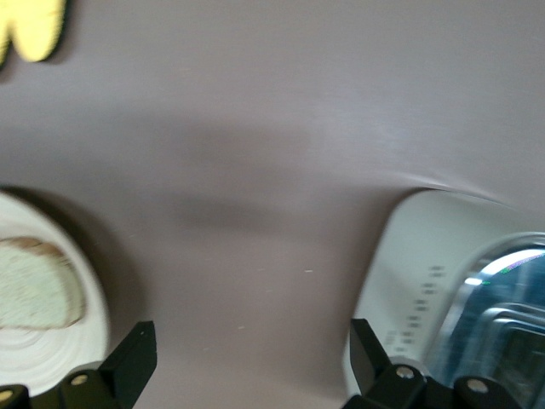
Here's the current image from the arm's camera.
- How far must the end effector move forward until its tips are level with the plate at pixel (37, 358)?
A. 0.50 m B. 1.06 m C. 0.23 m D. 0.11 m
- C. 0.23 m
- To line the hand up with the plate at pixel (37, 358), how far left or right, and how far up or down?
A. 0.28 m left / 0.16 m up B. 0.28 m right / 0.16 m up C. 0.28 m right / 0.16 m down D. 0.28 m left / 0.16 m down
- D. 0.28 m left / 0.16 m down
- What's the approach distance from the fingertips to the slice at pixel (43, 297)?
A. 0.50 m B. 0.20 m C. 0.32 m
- B. 0.20 m
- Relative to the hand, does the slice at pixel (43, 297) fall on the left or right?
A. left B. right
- A. left
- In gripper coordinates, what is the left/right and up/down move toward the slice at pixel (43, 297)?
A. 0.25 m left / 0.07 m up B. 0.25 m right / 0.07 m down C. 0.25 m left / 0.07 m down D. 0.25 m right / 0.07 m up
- C. 0.25 m left / 0.07 m down
